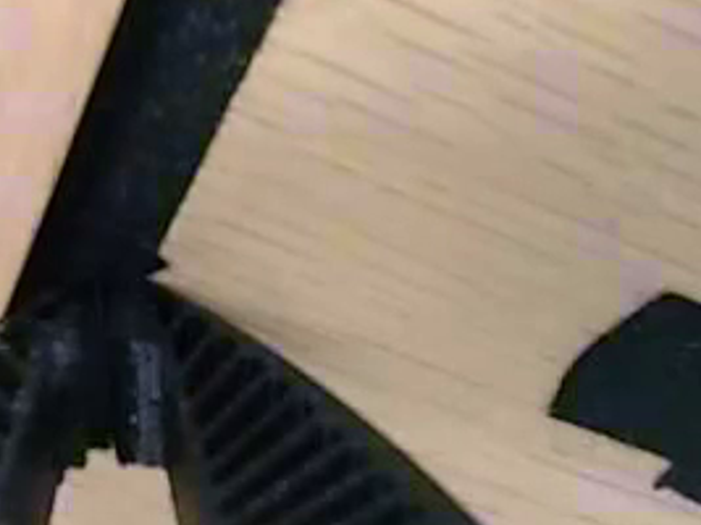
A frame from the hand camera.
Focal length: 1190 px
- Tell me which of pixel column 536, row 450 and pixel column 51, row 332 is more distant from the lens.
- pixel column 536, row 450
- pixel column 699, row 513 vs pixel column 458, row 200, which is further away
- pixel column 699, row 513
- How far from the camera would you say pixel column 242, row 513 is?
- 9.5 cm
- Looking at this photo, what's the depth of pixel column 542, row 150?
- 11.1 cm
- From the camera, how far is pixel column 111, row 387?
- 11.6 cm
